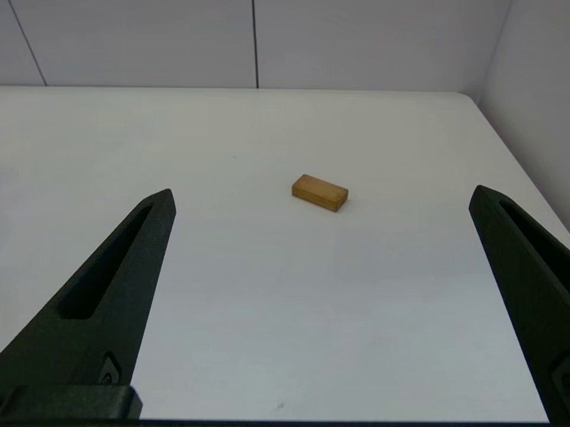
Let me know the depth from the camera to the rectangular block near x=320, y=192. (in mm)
approximately 431 mm

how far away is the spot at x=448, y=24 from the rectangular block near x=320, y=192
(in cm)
approximately 38.7 cm

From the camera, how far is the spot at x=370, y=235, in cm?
approximately 39.6 cm

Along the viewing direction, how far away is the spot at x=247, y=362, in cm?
approximately 28.8 cm

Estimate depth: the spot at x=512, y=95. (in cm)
approximately 56.8 cm

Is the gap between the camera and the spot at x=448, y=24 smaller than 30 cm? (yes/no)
no

